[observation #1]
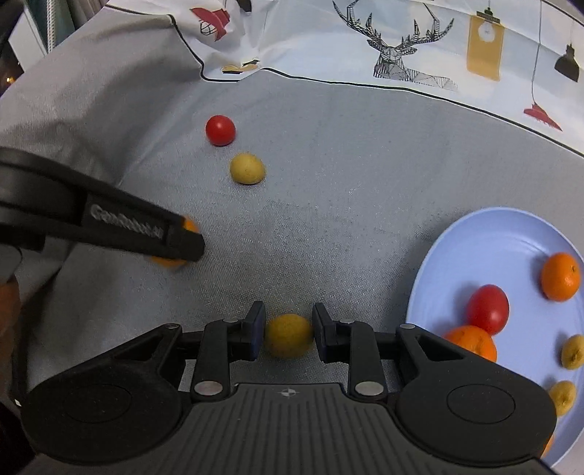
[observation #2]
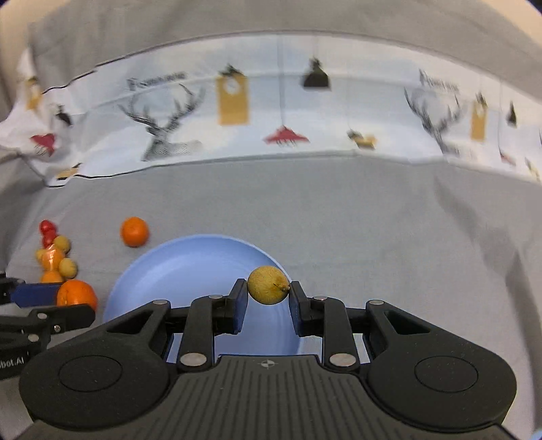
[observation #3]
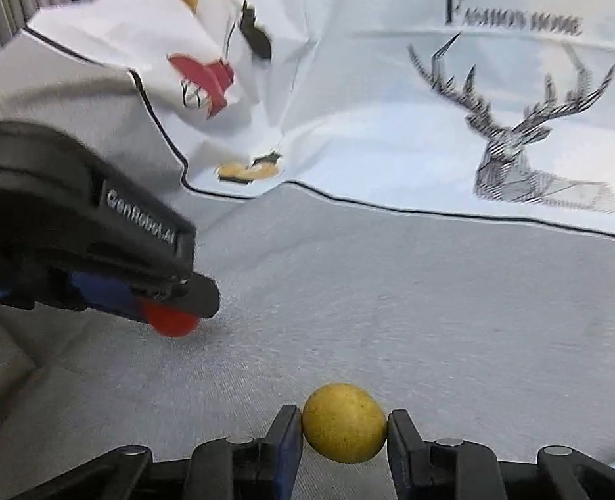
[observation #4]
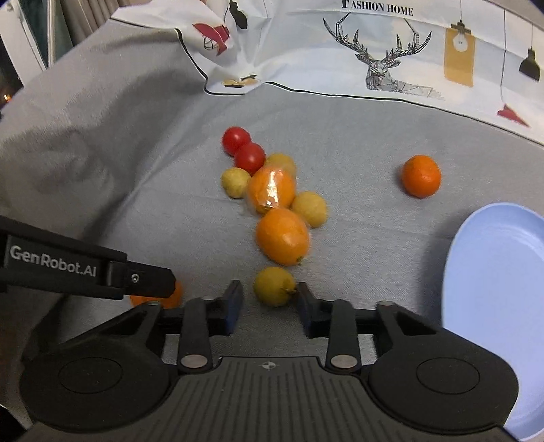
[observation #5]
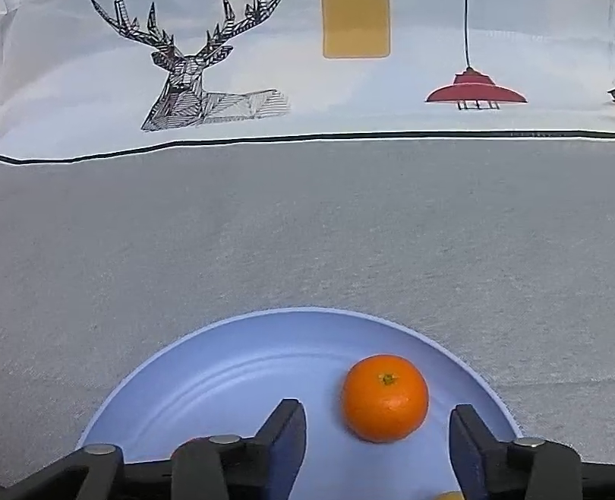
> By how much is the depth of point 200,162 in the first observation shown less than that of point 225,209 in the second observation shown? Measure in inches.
3.5 inches
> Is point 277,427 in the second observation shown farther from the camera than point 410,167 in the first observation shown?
no
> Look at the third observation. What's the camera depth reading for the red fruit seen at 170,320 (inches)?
approximately 8.8 inches
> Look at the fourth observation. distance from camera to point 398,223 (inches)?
approximately 7.7 inches
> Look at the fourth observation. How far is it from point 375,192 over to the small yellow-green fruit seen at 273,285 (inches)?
approximately 5.1 inches
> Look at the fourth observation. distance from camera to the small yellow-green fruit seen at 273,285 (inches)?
approximately 6.3 inches
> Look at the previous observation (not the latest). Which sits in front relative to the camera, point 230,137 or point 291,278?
point 291,278
